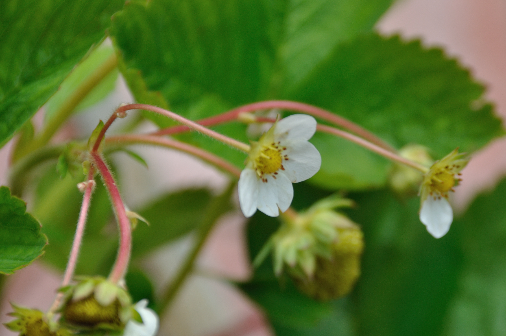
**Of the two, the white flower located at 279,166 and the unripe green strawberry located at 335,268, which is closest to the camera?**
Of the white flower located at 279,166 and the unripe green strawberry located at 335,268, nearest the camera position is the white flower.

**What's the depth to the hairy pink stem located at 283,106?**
Seen from the camera, the hairy pink stem located at 283,106 lies at a depth of 9.6 centimetres.

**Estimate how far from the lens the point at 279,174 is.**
From where the picture was taken, the point at 279,174 is about 8.6 centimetres away.

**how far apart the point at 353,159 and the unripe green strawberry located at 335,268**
The straight-line distance between the point at 353,159 and the unripe green strawberry located at 335,268 is 2.3 centimetres.

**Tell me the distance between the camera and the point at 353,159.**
The distance from the camera to the point at 353,159 is 12.5 centimetres.

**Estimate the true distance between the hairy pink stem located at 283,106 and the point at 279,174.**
The estimated distance from the point at 279,174 to the hairy pink stem located at 283,106 is 1.4 centimetres.

